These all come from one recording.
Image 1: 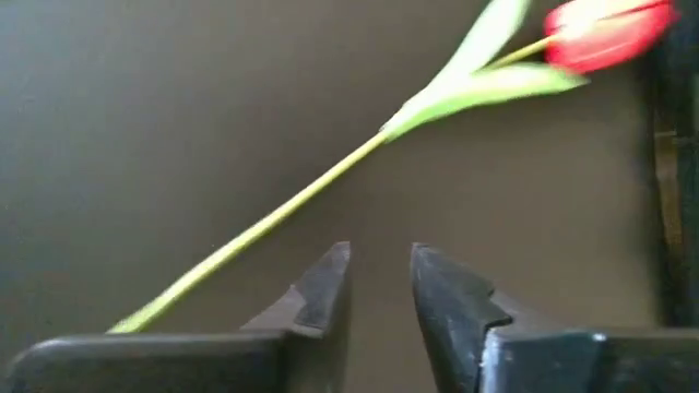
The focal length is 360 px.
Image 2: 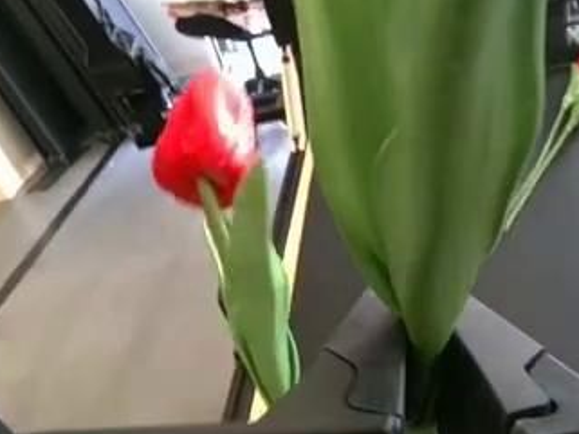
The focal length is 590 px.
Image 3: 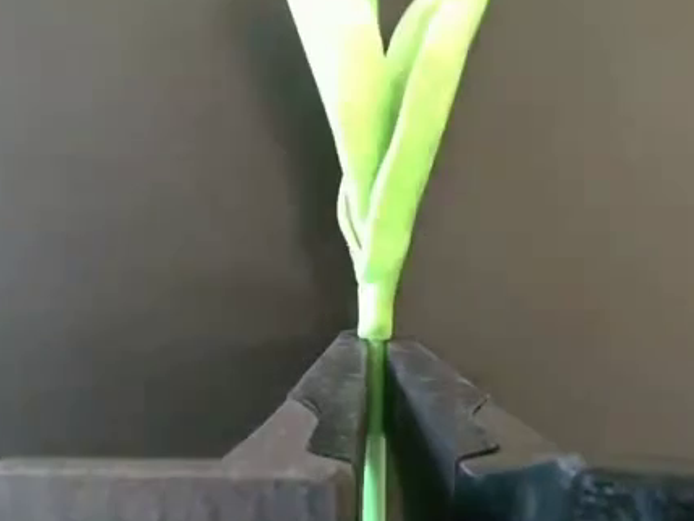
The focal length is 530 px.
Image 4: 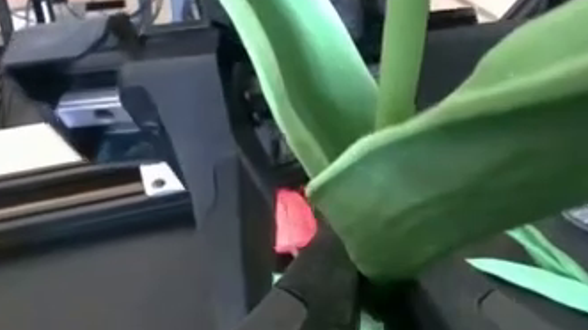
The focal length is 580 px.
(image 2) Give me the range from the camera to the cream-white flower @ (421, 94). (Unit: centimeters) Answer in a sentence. Seen from the camera, the cream-white flower @ (421, 94) lies at a depth of 7.6 centimeters.
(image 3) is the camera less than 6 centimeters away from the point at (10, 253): No.
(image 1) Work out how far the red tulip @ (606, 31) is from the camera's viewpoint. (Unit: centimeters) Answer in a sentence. The photo places the red tulip @ (606, 31) at a depth of 16.2 centimeters.
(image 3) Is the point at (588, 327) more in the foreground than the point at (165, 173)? No.
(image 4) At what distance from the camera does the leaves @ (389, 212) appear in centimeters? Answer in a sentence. From where the picture was taken, the leaves @ (389, 212) are about 7.8 centimeters away.
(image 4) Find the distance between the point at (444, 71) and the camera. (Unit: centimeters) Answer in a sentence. The camera sees the point at (444, 71) at a depth of 12.6 centimeters.
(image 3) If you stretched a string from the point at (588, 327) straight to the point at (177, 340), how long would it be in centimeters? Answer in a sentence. The point at (588, 327) and the point at (177, 340) sit about 10.1 centimeters from each other.
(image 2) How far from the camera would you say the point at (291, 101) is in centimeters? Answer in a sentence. Measured from the camera, the point at (291, 101) is 83.0 centimeters away.
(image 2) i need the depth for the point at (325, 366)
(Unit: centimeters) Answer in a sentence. The range from the camera to the point at (325, 366) is 7.1 centimeters.
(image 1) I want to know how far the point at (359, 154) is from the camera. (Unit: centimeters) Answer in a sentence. The camera is separated from the point at (359, 154) by 18.0 centimeters.
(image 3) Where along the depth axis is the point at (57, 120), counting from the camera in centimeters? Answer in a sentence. The scene depth at the point at (57, 120) is 9.9 centimeters.
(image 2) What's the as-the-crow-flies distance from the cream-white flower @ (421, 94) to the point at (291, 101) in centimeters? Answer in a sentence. The distance from the cream-white flower @ (421, 94) to the point at (291, 101) is 76.8 centimeters.
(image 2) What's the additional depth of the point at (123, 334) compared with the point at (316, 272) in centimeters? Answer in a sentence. The difference in camera distance, the point at (123, 334) minus the point at (316, 272), is 151.1 centimeters.
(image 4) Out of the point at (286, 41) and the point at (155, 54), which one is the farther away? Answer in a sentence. Between the point at (286, 41) and the point at (155, 54), the object deeper in the scene is the point at (155, 54).
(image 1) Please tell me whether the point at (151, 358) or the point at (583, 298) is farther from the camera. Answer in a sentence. Between the point at (583, 298) and the point at (151, 358), the one that lies farther from the camera is the point at (583, 298).
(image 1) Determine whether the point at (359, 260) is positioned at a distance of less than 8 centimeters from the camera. No.
